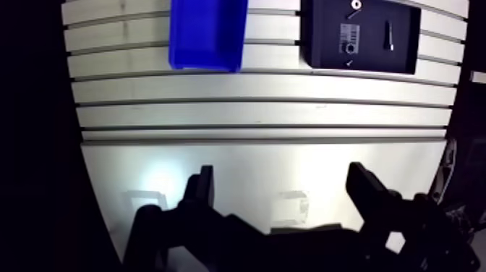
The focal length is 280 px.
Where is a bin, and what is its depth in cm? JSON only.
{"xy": [205, 37], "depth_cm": 41.8}
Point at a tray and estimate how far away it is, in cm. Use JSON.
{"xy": [322, 44], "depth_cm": 42.1}
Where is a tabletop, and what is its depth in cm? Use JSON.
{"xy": [253, 116], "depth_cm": 48.4}
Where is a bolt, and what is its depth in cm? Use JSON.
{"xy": [388, 34], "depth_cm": 40.6}
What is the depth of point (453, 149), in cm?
50.8
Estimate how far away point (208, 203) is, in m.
0.130
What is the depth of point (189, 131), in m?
0.495
